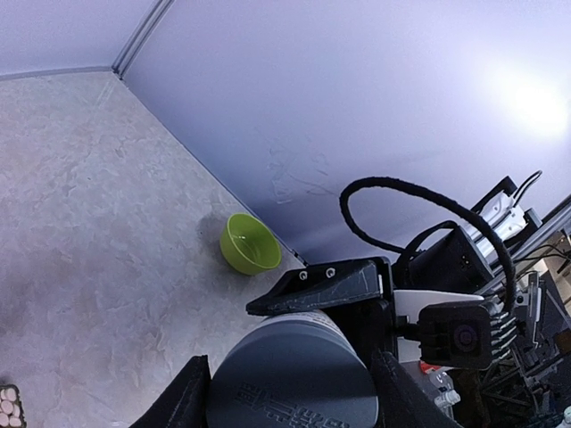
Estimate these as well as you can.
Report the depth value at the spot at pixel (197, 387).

0.077 m, roughly.

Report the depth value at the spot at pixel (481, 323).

0.129 m, roughly.

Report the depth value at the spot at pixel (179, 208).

0.510 m, roughly.

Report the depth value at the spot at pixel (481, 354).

0.126 m, roughly.

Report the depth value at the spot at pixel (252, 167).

0.720 m, roughly.

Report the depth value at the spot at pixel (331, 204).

0.712 m, roughly.

